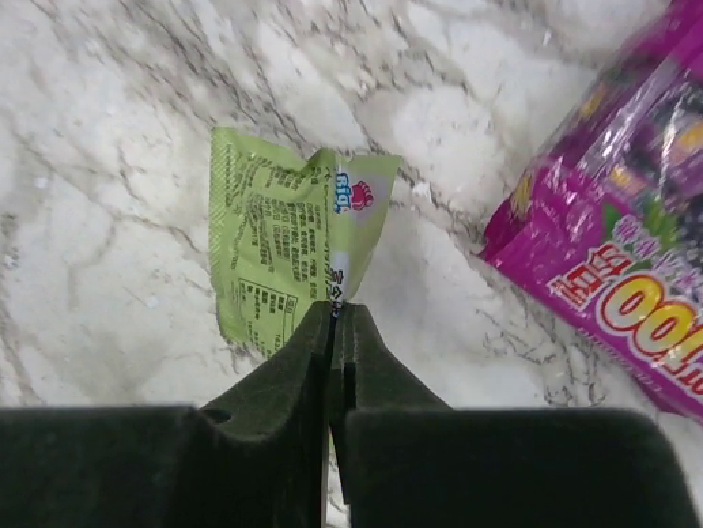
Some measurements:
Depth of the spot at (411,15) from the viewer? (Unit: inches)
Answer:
Around 9.7 inches
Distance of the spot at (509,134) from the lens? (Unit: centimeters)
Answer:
Around 25.1 centimeters
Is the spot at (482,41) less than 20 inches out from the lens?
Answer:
Yes
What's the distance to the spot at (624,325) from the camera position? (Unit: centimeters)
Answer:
Around 20.6 centimeters
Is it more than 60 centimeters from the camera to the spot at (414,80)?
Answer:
No
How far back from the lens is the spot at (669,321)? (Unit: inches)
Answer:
Around 8.0 inches
